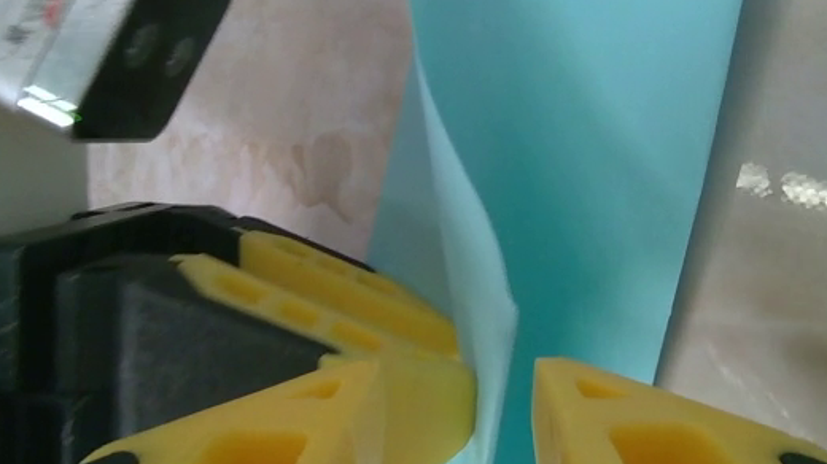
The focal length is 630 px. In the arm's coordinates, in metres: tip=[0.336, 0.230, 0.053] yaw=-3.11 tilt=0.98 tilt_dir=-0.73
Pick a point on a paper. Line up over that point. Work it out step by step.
Paper: pixel (560, 113)
Going straight down, the gripper lands at: (616, 355)
Error right in the image: about -0.009 m
Error up in the image: about 0.049 m
Image right, in the arm's axes = (cos(yaw), sin(yaw)) = (cos(-3.11), sin(-3.11)) = (-1.000, -0.032)
Image up, in the arm's axes = (-sin(yaw), cos(yaw)) = (0.032, -1.000)
Move = error right * image right + error up * image up = -0.009 * (-1.000, -0.032) + 0.049 * (0.032, -1.000) = (0.011, -0.049) m
Goal = tip + move = (0.336, 0.230) + (0.011, -0.049) = (0.347, 0.181) m
Length of the move = sqrt(0.011^2 + (-0.049)^2) = 0.050 m
Lined up already (within 0.02 m)? 0.050 >= 0.02, so no
